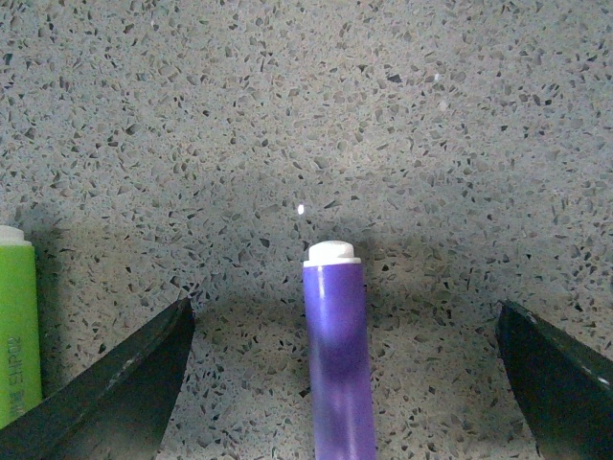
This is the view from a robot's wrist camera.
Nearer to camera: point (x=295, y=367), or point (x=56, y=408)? point (x=56, y=408)
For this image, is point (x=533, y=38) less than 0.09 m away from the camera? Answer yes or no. no
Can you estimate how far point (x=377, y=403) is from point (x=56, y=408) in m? ~0.075 m
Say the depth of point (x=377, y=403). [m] ~0.103 m
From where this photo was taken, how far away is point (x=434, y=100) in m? ~0.114 m
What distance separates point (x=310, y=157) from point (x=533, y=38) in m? ~0.079 m
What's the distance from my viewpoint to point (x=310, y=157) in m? ~0.112 m
